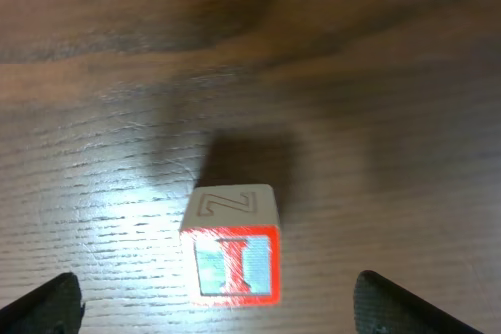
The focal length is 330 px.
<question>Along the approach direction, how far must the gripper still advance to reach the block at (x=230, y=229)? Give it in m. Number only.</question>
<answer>0.008</answer>
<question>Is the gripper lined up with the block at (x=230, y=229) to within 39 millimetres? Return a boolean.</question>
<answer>True</answer>
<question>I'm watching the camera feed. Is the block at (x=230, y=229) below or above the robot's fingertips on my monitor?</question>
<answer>Above</answer>
